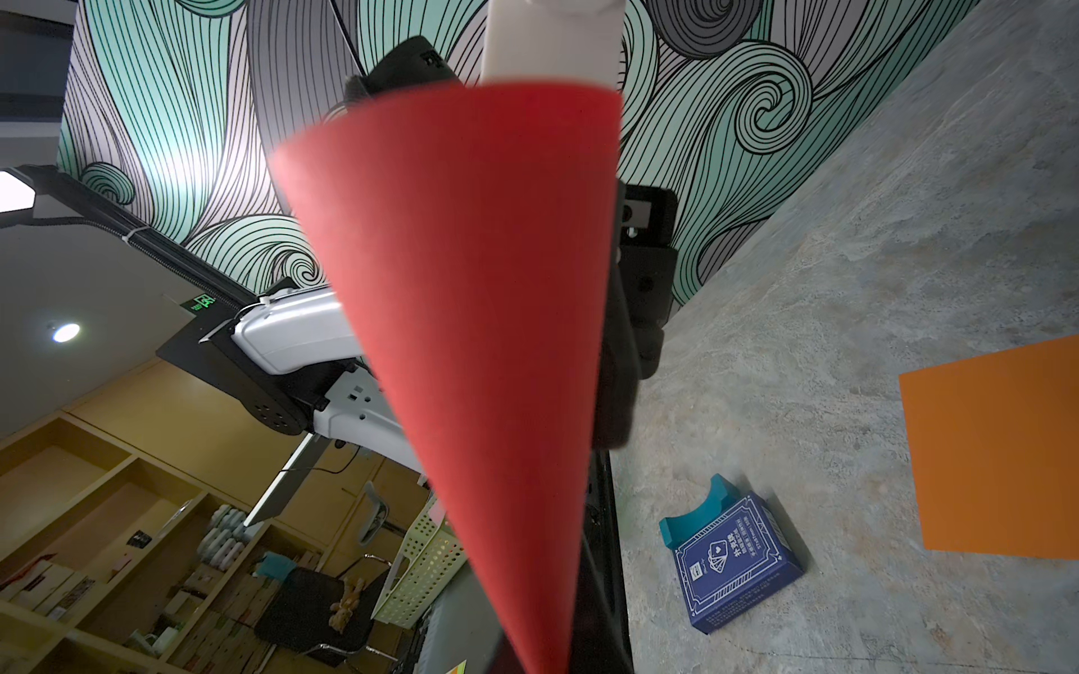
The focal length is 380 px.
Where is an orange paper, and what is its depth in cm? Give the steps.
Location: (991, 410)
Endpoints: (989, 354), (989, 553)
Size in pixels = 553 - 354 = 199 px
True size ≈ 11.4 cm
Depth = focal length × true size / size in pixels = 380 × 11.4 / 199 = 21.8 cm
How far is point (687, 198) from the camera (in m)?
0.603
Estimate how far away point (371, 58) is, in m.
0.542
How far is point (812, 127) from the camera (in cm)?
55.0
